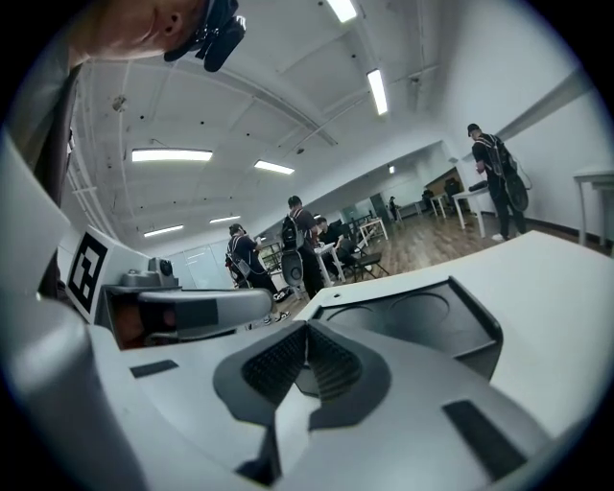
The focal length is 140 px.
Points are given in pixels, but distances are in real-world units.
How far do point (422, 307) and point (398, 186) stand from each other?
594.3 centimetres

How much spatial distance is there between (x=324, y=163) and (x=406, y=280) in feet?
14.909

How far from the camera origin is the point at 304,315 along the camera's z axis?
0.421 meters

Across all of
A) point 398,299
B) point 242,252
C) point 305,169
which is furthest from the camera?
point 305,169

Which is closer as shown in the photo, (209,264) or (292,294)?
(292,294)

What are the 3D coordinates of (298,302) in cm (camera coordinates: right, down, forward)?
(-17.4, 96.4, 248.7)

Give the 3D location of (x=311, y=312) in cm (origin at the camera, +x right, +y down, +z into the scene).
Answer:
(0.8, 19.8, 42.9)

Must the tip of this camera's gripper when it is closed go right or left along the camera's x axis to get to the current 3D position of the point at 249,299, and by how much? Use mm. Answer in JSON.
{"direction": "left", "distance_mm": 40}

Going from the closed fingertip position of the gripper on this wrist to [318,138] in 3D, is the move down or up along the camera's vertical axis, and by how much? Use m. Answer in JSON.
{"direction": "up", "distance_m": 2.986}

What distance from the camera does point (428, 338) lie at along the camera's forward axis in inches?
4.36

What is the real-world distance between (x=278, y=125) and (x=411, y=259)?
146.19 inches

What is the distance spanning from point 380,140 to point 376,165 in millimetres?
707

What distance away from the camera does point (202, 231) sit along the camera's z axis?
4839 millimetres

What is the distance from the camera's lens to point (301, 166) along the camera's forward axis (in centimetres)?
435.6

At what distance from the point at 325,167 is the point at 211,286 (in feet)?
17.983

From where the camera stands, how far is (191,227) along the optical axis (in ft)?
14.931

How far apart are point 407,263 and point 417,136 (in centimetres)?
328.6

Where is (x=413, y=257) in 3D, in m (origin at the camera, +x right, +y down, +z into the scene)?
(1.805, 0.155, 2.168)

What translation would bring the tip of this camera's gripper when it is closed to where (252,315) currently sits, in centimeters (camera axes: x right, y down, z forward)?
(-3.8, 0.2, 0.0)

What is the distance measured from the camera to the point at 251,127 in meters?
2.322

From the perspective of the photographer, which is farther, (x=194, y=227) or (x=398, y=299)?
(x=194, y=227)

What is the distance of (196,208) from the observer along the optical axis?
4227 millimetres

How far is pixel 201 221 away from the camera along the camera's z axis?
4885mm

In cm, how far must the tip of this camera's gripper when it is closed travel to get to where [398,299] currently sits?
17.5

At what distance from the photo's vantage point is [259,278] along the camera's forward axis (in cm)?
183.1

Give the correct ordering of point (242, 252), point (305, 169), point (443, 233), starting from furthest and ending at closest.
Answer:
point (305, 169) > point (443, 233) > point (242, 252)

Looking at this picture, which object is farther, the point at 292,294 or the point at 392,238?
the point at 392,238
